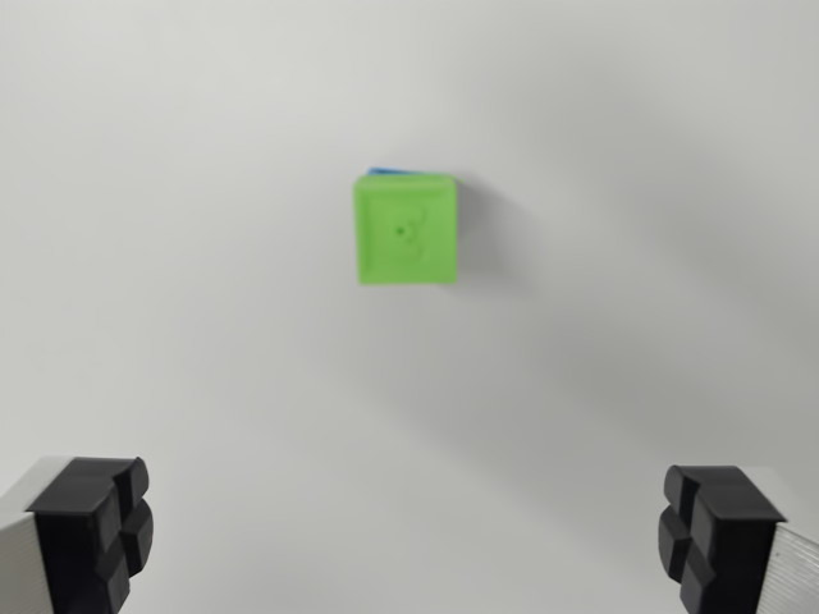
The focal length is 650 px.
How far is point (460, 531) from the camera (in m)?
0.516
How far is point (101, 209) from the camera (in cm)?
44.5
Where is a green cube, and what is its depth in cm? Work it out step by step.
Position in the image: (405, 211)
Endpoints: (356, 228), (456, 228)
Apparent size = 456 - 356 = 100 px
Real size ~ 5.4 cm
Depth = focal length * real size / apparent size = 650 * 5.4 / 100 = 35.1 cm
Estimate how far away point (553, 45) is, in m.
0.417
